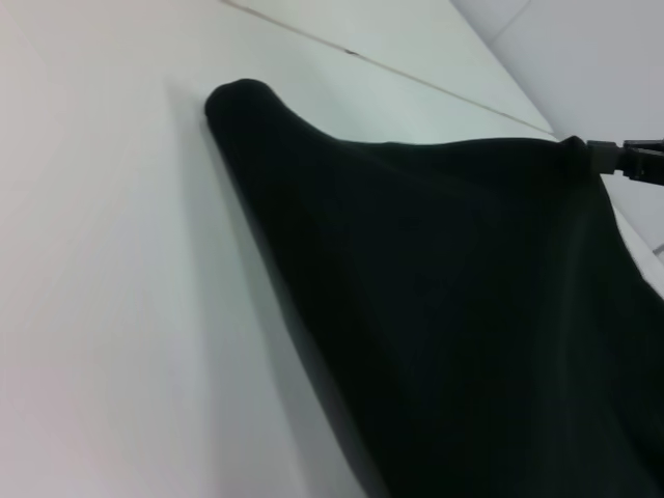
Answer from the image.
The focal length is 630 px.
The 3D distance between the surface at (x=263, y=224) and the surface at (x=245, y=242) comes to 0.8 inches.
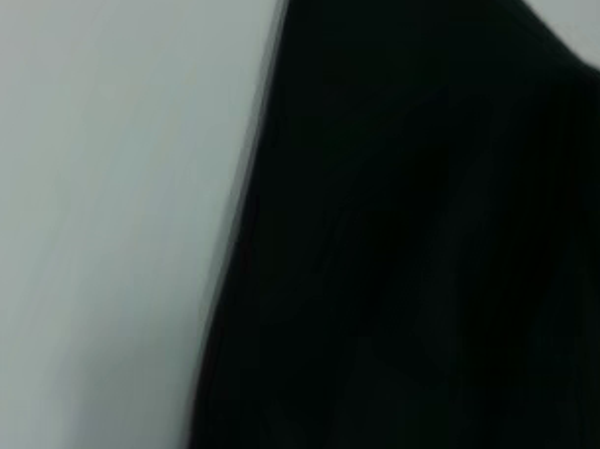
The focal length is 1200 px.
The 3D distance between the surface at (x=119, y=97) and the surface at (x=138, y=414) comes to 2.3 inches.
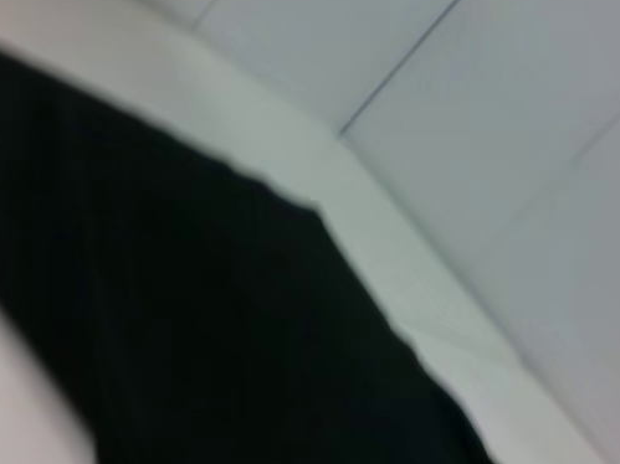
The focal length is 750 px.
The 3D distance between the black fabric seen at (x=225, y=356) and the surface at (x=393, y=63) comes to 41.7 inches.
